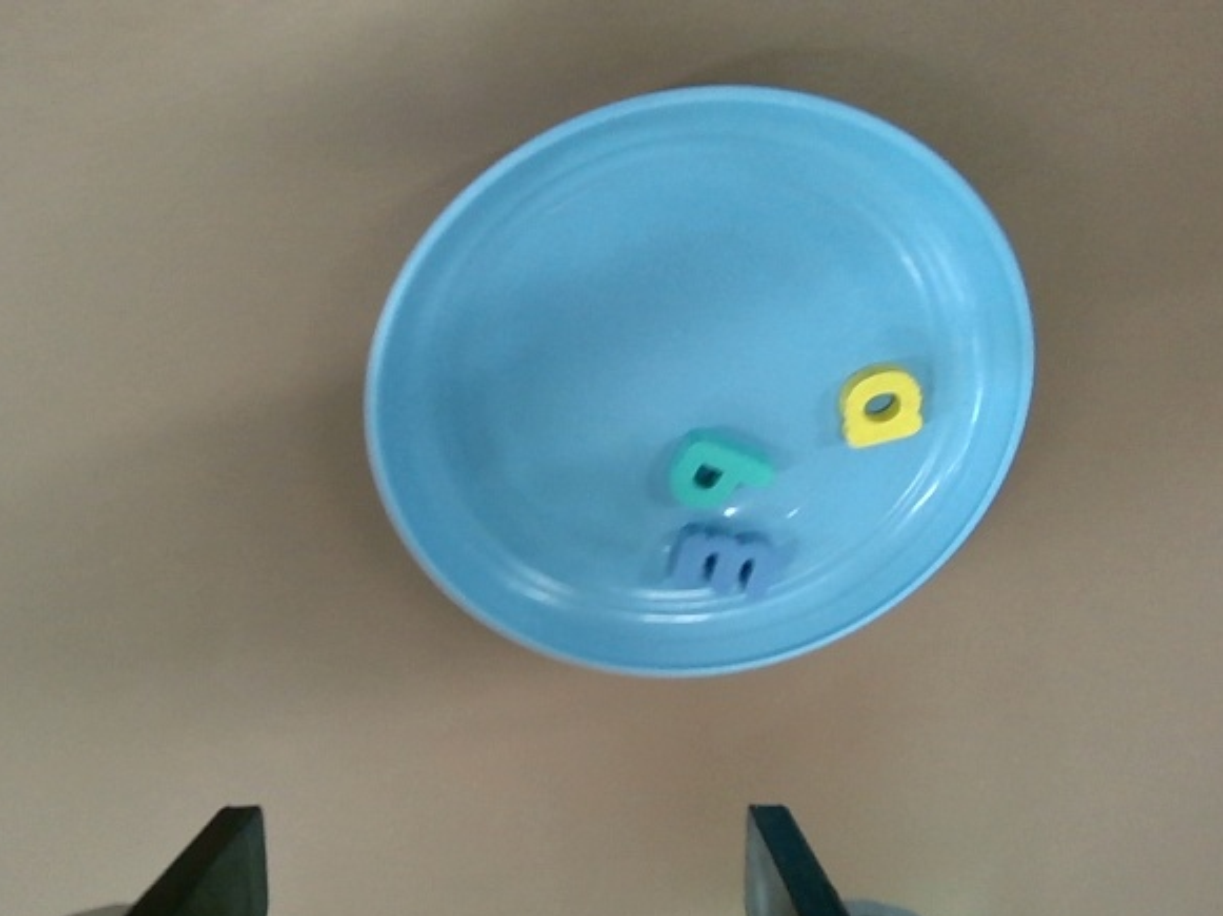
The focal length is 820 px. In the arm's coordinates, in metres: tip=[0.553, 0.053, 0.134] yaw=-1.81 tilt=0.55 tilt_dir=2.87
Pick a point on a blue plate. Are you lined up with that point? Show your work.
Blue plate: pixel (683, 268)
Where the gripper would land: (534, 456)
Gap right in the picture ≈ 0.045 m
Gap up in the picture ≈ 0.063 m
Picture right, in the arm's axes = (cos(yaw), sin(yaw)) = (cos(-1.81), sin(-1.81)) = (-0.237, -0.972)
Picture up, in the arm's axes = (-sin(yaw), cos(yaw)) = (0.972, -0.237)
Move = gap right · picture right + gap up · picture up = 0.045 · (-0.237, -0.972) + 0.063 · (0.972, -0.237) = (0.051, -0.059) m
New position = tip + move = (0.553, 0.053) + (0.051, -0.059) = (0.604, -0.006) m
Distance to move = √(0.051² + (-0.059)²) = 0.078 m
Lined up (within 0.02 m)? 0.078 ≥ 0.02, so no
